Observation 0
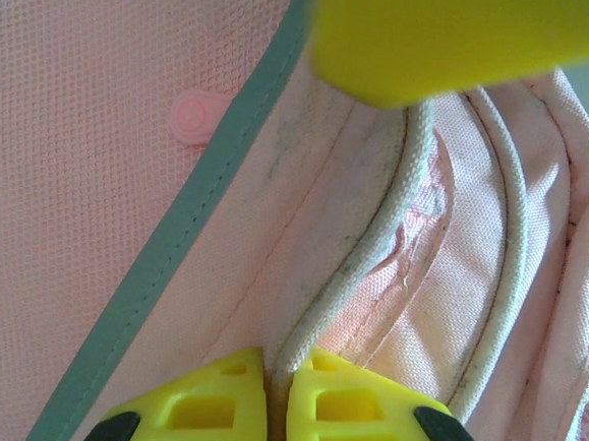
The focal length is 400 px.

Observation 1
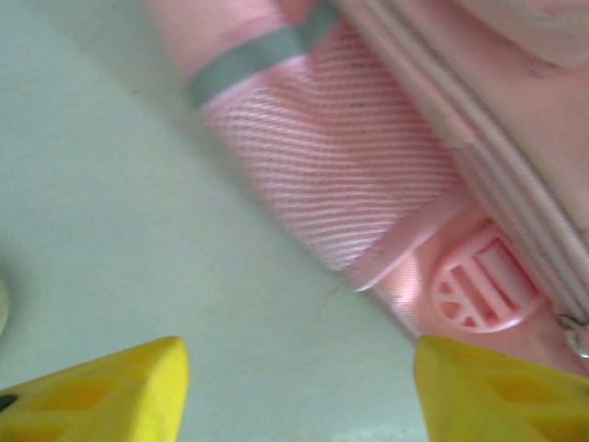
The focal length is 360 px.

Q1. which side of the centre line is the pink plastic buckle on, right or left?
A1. Right.

